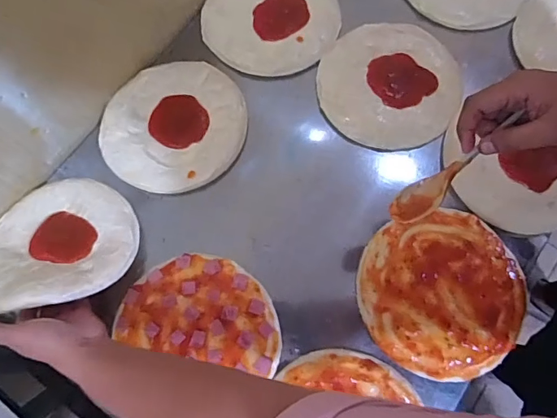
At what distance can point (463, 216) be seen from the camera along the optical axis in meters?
0.579

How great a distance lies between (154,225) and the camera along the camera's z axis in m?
1.014

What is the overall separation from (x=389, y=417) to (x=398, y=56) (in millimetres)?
514

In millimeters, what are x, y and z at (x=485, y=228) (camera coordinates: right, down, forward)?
(263, 24, 577)

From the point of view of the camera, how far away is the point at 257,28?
2.209ft

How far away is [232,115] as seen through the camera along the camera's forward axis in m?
0.625

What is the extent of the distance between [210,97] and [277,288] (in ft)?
1.870

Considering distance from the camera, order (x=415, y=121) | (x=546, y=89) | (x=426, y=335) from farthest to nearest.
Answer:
(x=415, y=121)
(x=426, y=335)
(x=546, y=89)

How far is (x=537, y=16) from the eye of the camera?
0.676 m

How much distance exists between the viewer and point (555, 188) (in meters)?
0.589

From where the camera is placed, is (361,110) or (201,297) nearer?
(201,297)

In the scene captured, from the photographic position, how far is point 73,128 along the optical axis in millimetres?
625

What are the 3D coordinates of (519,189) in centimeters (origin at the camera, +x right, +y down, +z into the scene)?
(31.3, -2.5, 59.0)

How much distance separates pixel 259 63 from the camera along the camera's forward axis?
65.3 centimetres

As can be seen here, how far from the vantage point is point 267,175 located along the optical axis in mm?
1123

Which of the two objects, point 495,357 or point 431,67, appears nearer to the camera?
point 495,357

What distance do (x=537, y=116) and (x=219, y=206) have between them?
0.802 meters

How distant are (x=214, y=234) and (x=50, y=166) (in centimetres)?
48.5

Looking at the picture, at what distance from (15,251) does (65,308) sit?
0.116 meters

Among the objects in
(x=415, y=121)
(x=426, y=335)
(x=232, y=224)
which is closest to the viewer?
(x=426, y=335)

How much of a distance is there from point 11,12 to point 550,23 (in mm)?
706

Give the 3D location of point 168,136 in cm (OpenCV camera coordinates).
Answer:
(-15.0, -9.9, 62.0)

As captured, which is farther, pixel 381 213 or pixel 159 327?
pixel 381 213
